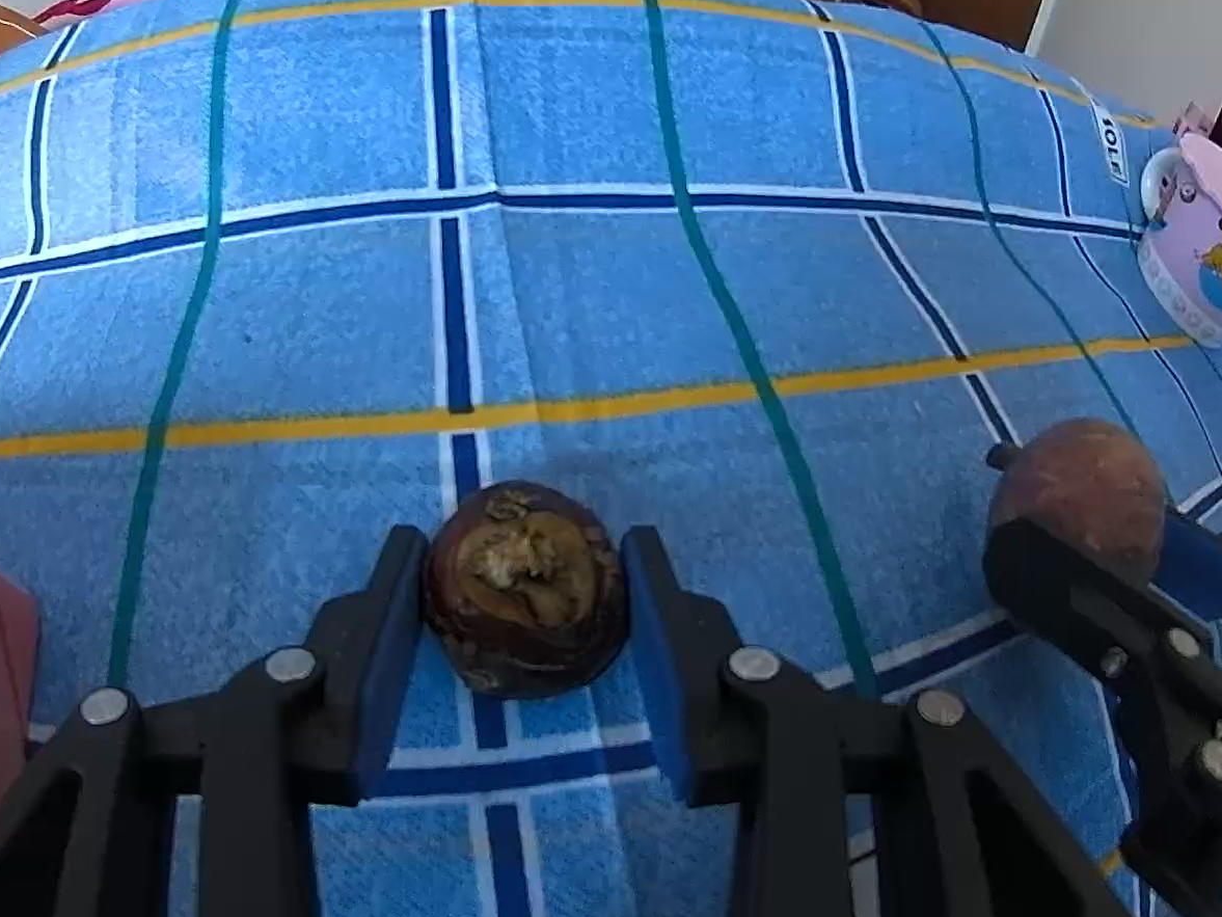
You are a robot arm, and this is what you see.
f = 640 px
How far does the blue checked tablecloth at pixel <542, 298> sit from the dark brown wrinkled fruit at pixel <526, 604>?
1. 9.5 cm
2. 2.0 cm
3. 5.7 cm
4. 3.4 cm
1.
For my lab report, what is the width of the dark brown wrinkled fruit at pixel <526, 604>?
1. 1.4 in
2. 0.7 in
1.
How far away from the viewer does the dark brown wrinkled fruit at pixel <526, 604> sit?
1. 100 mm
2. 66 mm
1.
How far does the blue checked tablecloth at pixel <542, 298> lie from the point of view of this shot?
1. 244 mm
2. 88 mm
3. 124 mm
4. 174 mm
4.
